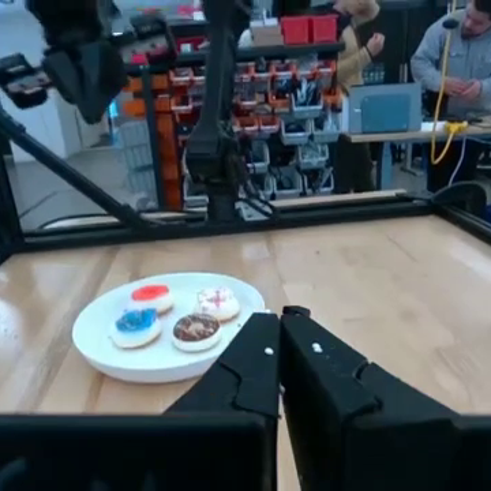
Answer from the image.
(1) The blue donut closer than 200 mm to the fingertips? Return a boolean.
Solution: False
(2) What horizontal-and-vertical displacement aligns the gripper with the round white plate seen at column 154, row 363?
Solution: Slide 84 mm to the left and 187 mm down.
